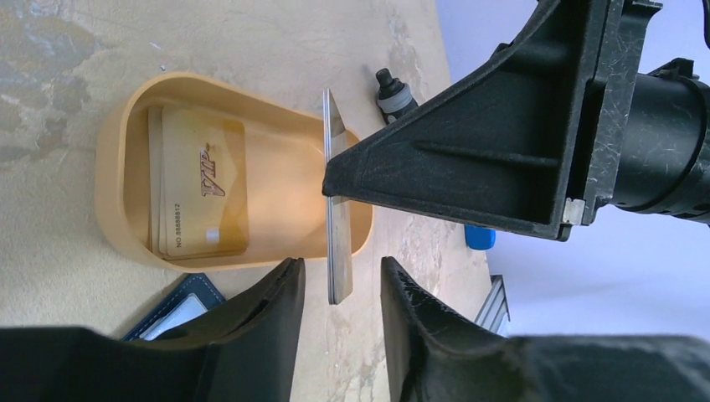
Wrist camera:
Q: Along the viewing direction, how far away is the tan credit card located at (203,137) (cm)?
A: Approx. 22.1 cm
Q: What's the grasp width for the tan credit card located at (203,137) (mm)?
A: Approx. 51 mm
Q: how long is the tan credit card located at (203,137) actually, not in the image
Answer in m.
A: Approx. 0.086 m
